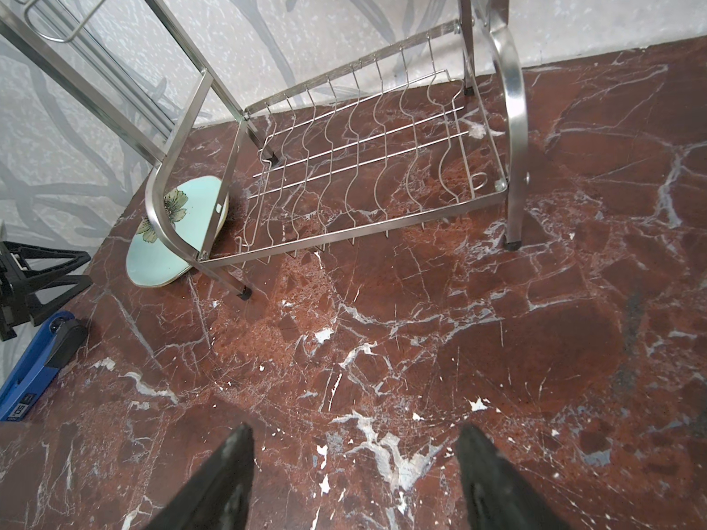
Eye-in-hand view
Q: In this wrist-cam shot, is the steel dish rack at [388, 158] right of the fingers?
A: Yes
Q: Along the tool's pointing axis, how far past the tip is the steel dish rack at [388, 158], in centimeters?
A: 36.5
